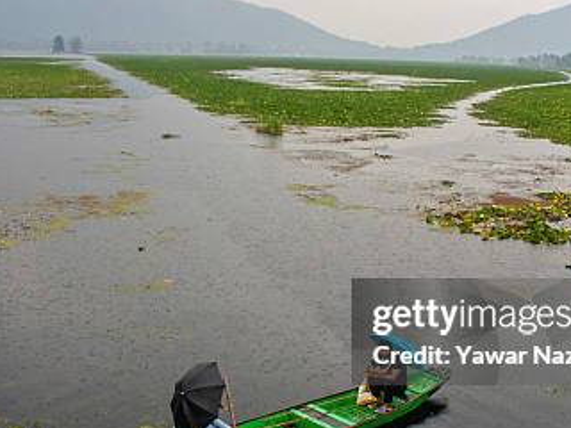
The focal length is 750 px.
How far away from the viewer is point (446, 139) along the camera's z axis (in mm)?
58471

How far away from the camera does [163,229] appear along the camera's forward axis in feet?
94.6

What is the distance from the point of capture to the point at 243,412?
15.3m

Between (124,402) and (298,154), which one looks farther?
(298,154)

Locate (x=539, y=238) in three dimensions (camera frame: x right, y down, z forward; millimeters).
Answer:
(9457, 901, 28488)

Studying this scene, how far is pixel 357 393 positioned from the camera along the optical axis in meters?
15.5

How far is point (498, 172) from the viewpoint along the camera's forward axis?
1721 inches

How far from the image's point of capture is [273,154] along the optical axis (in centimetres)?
4772

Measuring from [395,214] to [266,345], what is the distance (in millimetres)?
14874

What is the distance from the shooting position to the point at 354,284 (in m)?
23.2

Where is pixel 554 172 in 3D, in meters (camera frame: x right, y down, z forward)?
(15.48, -2.42, 44.24)

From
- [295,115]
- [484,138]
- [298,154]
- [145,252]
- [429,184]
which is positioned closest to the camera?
[145,252]

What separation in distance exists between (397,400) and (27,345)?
29.2 ft

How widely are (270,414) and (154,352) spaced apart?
14.8 feet

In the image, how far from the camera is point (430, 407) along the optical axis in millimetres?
16179

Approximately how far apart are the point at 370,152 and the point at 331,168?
25.4 ft

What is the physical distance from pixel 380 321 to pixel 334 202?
44.0 feet

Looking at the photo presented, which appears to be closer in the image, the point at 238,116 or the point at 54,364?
the point at 54,364

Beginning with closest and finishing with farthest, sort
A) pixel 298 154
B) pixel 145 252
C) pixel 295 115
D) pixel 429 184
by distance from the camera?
pixel 145 252
pixel 429 184
pixel 298 154
pixel 295 115

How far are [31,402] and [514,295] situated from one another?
47.2 ft

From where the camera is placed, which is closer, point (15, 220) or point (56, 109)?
point (15, 220)

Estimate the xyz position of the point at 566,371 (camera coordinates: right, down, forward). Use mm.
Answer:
(6659, 3751, 18135)

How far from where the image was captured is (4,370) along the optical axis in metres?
16.6
